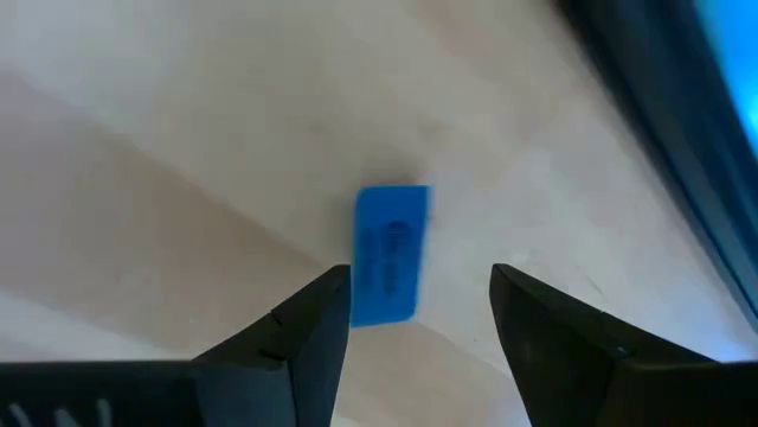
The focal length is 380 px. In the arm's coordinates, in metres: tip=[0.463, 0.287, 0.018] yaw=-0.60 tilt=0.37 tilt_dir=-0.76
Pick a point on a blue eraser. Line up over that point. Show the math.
Blue eraser: pixel (391, 206)
Spot straight below the gripper: (404, 268)
Offset right in the image ~ -0.004 m
Offset up in the image ~ 0.020 m
Image right, in the arm's axes = (cos(yaw), sin(yaw)) = (cos(-0.60), sin(-0.60)) = (0.825, -0.565)
Image up, in the arm's axes = (-sin(yaw), cos(yaw)) = (0.565, 0.825)
Move = offset right * image right + offset up * image up = -0.004 * (0.825, -0.565) + 0.020 * (0.565, 0.825) = (0.008, 0.019) m
New position = tip + move = (0.463, 0.287) + (0.008, 0.019) = (0.471, 0.306) m
Length of the move = sqrt(0.008**2 + 0.019**2) = 0.021 m
Lined up already (within 0.02 m)? 0.021 >= 0.02, so no
